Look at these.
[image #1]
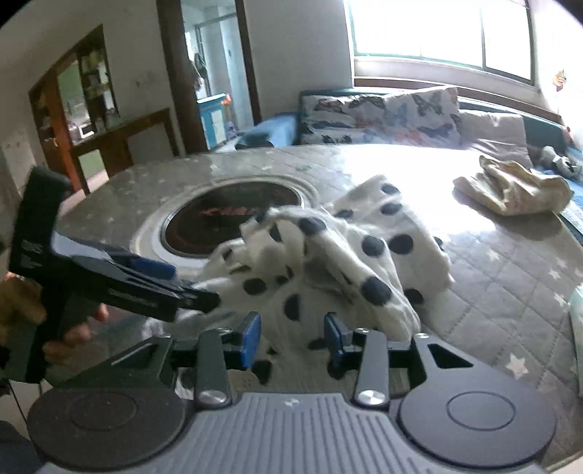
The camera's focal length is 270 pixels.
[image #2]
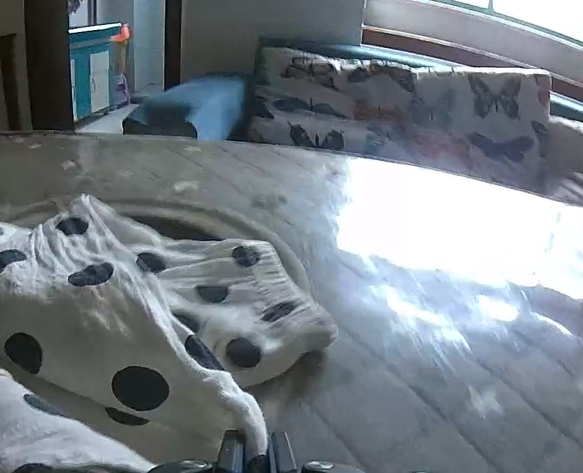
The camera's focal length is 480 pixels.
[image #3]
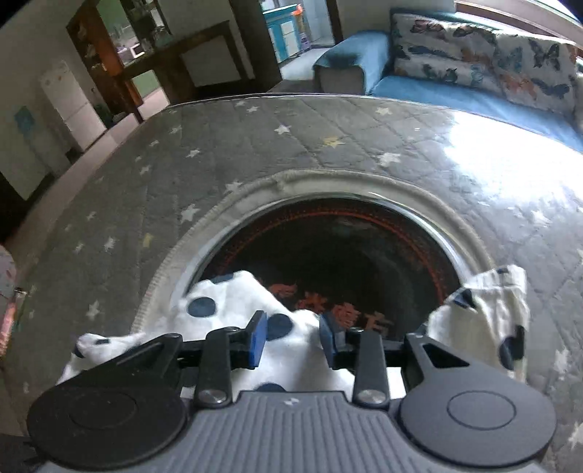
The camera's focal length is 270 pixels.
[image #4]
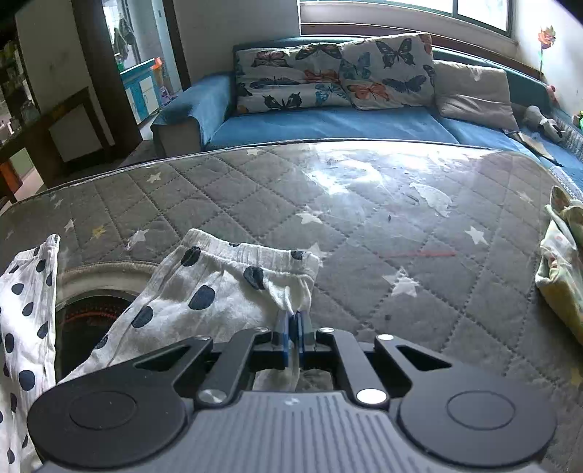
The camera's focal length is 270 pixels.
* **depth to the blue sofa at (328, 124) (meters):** 1.08
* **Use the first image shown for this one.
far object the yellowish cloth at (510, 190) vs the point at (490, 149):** point at (490, 149)
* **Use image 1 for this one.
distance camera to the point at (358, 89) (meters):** 1.70
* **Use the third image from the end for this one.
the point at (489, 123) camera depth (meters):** 1.68
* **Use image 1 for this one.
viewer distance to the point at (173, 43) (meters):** 1.74
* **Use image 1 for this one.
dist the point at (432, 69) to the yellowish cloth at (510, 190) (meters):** 2.51
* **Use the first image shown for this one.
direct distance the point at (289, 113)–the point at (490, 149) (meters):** 1.47
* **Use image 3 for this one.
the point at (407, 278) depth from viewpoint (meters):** 0.19
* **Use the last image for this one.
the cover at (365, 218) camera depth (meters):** 0.23
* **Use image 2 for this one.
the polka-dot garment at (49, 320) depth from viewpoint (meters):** 0.17
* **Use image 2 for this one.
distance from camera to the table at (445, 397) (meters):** 0.24
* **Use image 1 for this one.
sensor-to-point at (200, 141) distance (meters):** 2.47
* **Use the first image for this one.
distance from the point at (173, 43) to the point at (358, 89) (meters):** 1.73
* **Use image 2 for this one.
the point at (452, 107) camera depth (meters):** 1.69
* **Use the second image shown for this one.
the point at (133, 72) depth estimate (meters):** 3.91
